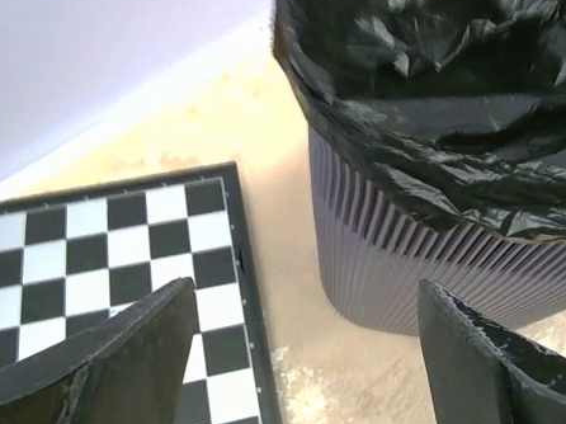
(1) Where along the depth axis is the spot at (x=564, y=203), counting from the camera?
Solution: about 163 millimeters
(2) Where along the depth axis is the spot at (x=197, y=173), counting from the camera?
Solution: about 483 millimeters
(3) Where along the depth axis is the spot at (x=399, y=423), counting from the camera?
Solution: about 392 millimeters
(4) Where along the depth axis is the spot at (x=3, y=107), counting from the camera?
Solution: about 475 millimeters
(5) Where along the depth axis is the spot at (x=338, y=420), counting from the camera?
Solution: about 396 millimeters
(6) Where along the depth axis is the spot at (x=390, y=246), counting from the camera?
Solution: about 243 millimeters
